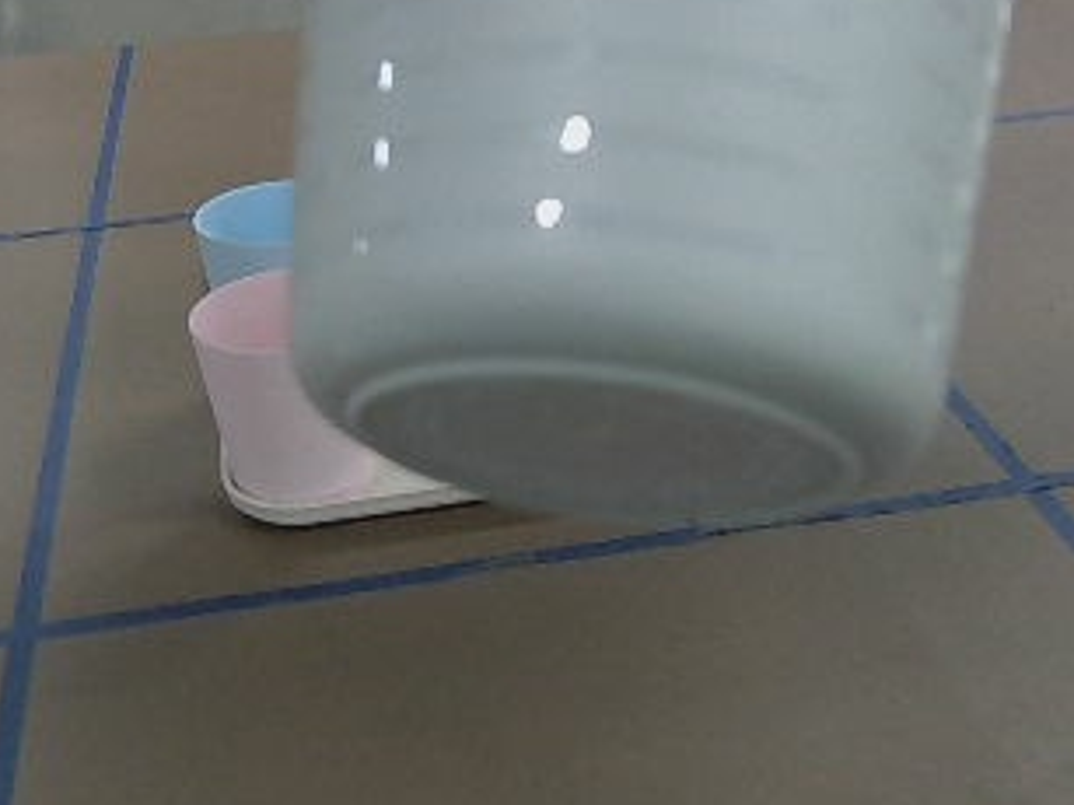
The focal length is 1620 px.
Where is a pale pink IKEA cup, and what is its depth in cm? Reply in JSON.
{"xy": [288, 456], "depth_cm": 65.2}
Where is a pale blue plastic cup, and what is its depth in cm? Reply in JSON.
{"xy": [243, 229], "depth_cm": 76.5}
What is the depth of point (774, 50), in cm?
14.3
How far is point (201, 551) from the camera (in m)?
0.646
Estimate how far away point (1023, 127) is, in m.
1.026
